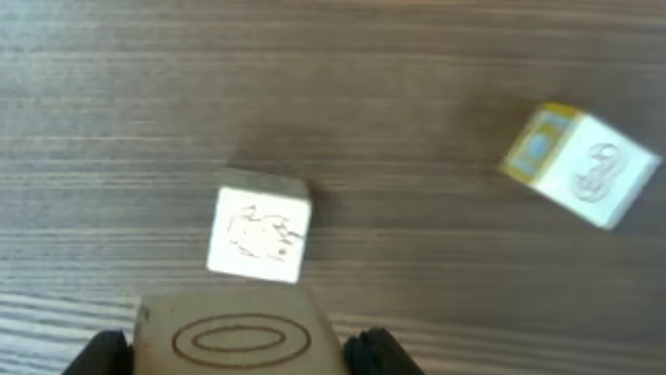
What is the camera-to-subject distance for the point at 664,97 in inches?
10.17

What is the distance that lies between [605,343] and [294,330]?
8.51 inches

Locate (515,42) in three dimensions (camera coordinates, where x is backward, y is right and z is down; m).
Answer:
(-0.247, 0.065, -0.053)

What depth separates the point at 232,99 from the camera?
240 millimetres

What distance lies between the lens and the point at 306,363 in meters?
0.09

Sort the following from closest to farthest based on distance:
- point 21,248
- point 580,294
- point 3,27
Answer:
1. point 3,27
2. point 21,248
3. point 580,294

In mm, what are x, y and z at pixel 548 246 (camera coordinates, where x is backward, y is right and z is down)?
(-268, 81, 22)

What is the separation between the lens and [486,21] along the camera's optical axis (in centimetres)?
24.4

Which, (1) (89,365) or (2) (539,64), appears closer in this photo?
(1) (89,365)

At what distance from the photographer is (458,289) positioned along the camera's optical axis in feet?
0.88

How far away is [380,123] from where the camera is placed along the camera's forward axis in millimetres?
249

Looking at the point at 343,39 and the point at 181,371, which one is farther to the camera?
the point at 343,39

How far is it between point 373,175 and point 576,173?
0.07m

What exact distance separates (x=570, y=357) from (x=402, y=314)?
0.07 m

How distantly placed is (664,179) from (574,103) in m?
0.05

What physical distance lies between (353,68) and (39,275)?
14.4cm

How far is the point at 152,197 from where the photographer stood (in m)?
0.25

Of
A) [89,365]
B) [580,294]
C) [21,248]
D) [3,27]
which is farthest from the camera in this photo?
[580,294]

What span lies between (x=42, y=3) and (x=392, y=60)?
0.423 feet

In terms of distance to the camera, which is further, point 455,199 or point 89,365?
point 455,199

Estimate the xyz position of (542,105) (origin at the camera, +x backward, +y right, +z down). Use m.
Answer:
(-0.254, 0.076, -0.031)

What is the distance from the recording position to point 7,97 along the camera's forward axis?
0.757 feet

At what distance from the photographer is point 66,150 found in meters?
0.24
